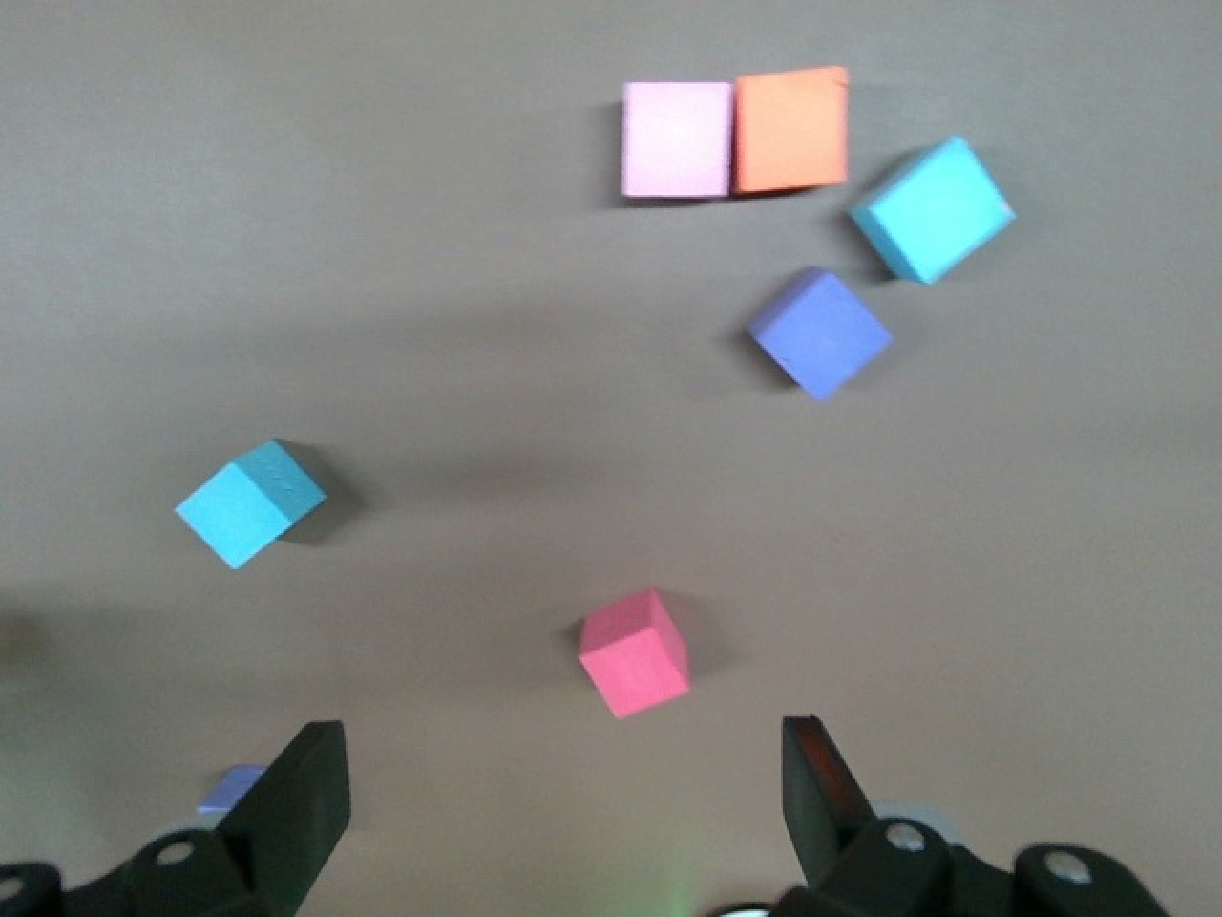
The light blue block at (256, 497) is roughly 0.081 metres across.
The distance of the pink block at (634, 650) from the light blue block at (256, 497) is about 0.283 metres.
